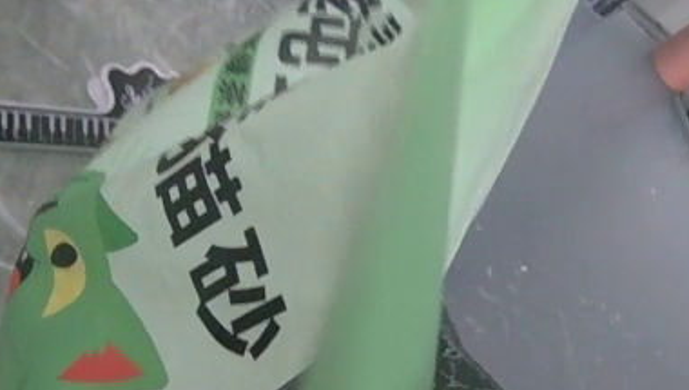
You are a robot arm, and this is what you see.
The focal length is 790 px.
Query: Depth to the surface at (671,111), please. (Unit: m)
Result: 0.831 meters
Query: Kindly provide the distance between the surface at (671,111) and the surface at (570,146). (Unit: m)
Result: 0.246 meters
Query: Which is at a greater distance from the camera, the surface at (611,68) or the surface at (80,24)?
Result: the surface at (611,68)
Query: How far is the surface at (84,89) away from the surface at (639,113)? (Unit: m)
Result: 0.566 meters
